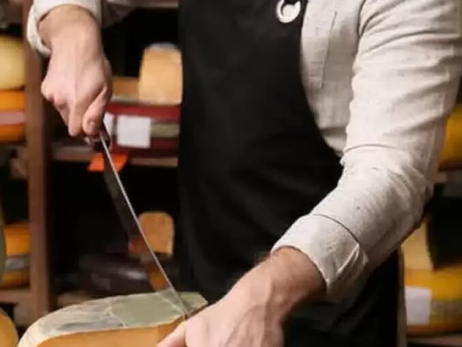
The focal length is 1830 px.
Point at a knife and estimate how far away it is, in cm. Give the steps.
Pixel: (137, 231)
Edges: (100, 130), (185, 318)
Span in pixels = sqrt((185 - 100)**2 + (318 - 130)**2) = 206 px
True span ~ 25.6 cm
Distance = focal length * true span / span in pixels = 1830 * 25.6 / 206 = 227.4 cm
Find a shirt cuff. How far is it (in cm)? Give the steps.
Pixel: (327, 252)
Edges: (296, 220), (357, 282)
Span in pixels = sqrt((357 - 296)**2 + (282 - 220)**2) = 87 px
True span ~ 10.0 cm
Distance = focal length * true span / span in pixels = 1830 * 10.0 / 87 = 210.3 cm
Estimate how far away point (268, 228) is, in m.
2.58
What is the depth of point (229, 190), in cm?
259.9
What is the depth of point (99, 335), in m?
2.19
